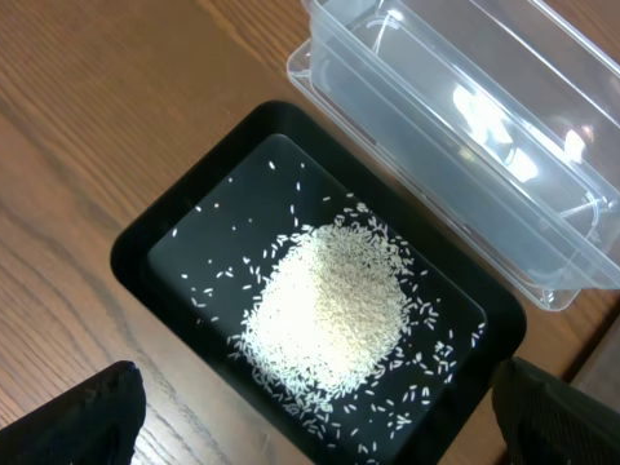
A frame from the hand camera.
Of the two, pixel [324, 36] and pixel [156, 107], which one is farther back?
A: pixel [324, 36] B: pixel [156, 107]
B: pixel [156, 107]
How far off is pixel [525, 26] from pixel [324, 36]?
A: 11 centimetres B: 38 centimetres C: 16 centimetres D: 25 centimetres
C: 16 centimetres
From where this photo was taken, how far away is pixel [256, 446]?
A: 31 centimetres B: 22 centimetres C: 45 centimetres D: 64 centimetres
A: 31 centimetres
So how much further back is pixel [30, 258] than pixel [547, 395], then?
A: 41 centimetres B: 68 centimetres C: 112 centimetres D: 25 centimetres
D: 25 centimetres
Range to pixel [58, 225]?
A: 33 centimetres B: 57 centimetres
A: 33 centimetres
